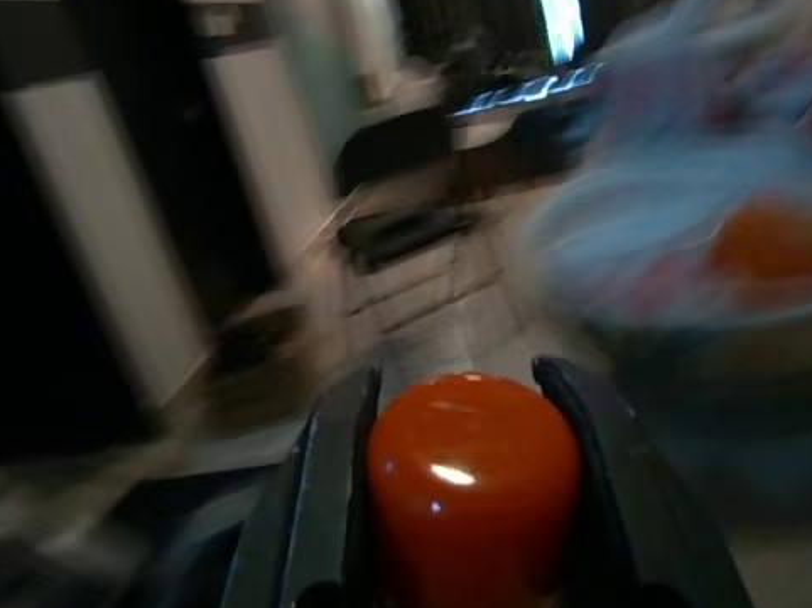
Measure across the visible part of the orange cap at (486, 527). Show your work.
Real size ≈ 2.2 cm
Endpoints: (373, 527), (569, 527)
Size in the image = 569 − 373 = 196 px
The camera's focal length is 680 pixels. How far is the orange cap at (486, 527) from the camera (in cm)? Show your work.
Distance = focal length × real size ÷ size in the image = 680 × 2.2 ÷ 196 = 7.6 cm
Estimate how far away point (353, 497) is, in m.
0.074
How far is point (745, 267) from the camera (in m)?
0.256
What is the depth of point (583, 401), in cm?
8.3
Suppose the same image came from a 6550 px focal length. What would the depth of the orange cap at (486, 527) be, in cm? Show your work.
Distance = focal length × real size ÷ size in the image = 6550 × 2.2 ÷ 196 = 73.5 cm
